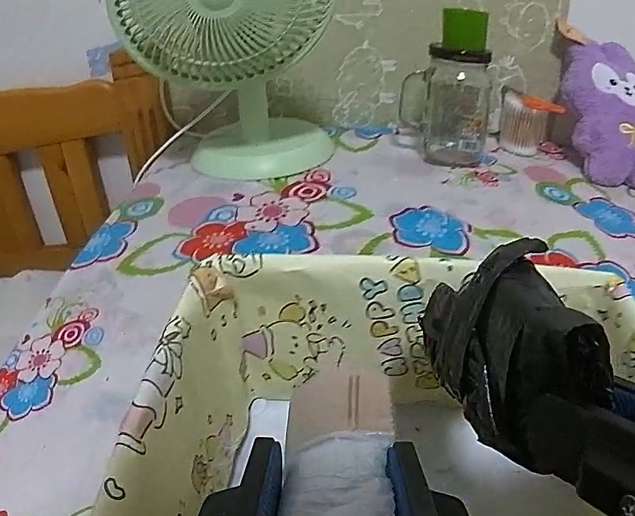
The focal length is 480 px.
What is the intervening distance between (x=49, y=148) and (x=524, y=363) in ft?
2.52

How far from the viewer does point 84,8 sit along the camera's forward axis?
57.0 cm

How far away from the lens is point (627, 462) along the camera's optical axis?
7.2 cm

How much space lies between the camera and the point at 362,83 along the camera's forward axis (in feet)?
2.10

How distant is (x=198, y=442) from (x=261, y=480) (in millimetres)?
85

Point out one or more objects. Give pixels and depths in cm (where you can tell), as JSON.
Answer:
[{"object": "purple plush toy", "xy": [617, 114], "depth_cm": 50.3}, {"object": "green fan", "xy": [238, 20], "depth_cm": 39.0}, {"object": "cotton-swab pot", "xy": [523, 121], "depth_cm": 56.7}, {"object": "glass jar mug", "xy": [458, 106]}, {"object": "yellow cartoon-print box", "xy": [167, 376], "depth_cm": 15.6}, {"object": "flower-print table", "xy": [400, 221], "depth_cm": 43.5}]

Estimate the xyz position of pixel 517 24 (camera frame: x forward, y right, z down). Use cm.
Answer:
(57.1, 27.4, -33.9)

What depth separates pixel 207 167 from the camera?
1.777ft

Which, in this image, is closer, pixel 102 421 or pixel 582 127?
pixel 102 421

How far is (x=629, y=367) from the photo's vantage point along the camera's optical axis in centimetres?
16.6

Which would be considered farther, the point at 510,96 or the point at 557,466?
the point at 510,96

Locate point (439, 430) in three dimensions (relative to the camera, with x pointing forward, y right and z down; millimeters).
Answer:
(232, 65, 89)

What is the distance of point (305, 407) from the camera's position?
0.13 meters

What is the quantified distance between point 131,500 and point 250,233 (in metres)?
0.32

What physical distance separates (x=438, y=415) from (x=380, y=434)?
137mm

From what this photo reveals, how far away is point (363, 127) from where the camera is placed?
0.67 metres

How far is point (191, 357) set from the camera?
0.577 feet

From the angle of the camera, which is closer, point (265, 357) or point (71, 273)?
point (265, 357)
